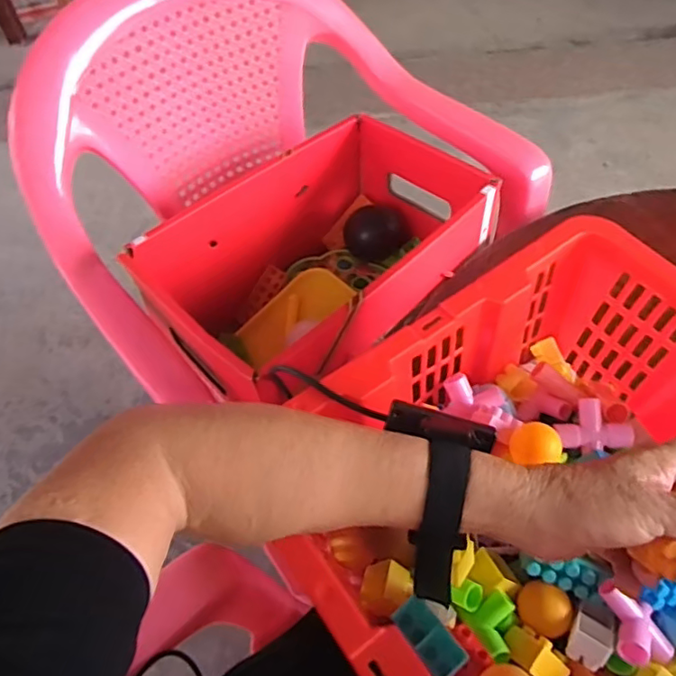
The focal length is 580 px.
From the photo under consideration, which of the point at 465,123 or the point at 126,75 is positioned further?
the point at 465,123

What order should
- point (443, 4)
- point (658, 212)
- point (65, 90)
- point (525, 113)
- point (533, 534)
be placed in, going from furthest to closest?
point (443, 4) > point (525, 113) > point (658, 212) > point (65, 90) > point (533, 534)

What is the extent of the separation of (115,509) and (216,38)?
630mm

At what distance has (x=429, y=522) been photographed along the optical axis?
344mm

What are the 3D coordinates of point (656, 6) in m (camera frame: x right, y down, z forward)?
(1.011, -1.051, 1.832)

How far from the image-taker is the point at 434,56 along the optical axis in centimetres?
171.6

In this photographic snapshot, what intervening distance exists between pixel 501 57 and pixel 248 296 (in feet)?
4.527

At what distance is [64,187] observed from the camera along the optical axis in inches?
24.76

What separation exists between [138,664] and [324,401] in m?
0.225

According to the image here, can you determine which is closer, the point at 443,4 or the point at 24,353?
the point at 24,353

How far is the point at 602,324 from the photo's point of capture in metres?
0.491

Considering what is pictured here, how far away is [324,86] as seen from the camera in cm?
162.9

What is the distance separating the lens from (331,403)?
0.393 m

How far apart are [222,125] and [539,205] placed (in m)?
0.422

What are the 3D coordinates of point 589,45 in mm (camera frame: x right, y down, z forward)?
(758, -883, 1743)

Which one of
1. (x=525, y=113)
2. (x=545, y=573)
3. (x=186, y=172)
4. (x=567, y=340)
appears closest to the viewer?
(x=545, y=573)

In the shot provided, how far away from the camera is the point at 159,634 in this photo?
0.414 metres

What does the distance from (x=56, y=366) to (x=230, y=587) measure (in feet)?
2.905

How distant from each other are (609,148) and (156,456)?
1.549m

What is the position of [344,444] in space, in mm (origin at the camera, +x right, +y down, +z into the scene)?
(4, 58, 315)

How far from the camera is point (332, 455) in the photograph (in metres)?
0.311

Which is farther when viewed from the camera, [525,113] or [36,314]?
[525,113]

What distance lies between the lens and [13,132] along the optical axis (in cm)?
59.3
